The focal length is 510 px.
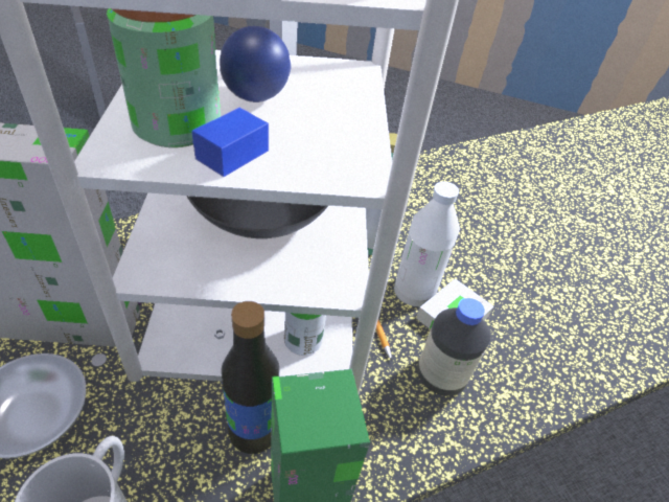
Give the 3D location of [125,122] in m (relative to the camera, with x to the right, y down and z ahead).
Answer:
(-0.203, -0.125, 0.489)

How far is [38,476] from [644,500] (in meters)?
1.674

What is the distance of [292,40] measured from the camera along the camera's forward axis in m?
1.801

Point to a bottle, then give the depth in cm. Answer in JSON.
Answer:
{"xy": [454, 348], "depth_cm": 61.2}

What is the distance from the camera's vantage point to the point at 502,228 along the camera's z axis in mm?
927

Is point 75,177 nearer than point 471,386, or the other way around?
point 75,177

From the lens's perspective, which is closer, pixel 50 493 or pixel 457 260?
pixel 50 493

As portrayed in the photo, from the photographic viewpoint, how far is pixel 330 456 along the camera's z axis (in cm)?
41.4

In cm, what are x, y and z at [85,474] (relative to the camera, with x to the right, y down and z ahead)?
(-25.1, 22.4, 50.2)

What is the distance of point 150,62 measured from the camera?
0.402 metres

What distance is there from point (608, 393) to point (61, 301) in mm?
720

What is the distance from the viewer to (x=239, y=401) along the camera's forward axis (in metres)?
0.513

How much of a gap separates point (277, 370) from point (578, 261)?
1.967 ft

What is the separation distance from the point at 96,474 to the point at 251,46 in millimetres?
446

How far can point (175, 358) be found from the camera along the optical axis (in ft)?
2.180

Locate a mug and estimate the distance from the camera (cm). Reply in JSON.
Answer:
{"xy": [77, 478], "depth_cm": 50.5}

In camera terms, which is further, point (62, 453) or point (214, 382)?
point (214, 382)

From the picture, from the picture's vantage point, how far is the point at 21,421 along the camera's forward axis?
0.593 meters

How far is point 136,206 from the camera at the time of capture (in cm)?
221.6

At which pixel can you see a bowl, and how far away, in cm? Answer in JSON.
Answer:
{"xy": [25, 406], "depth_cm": 60.7}
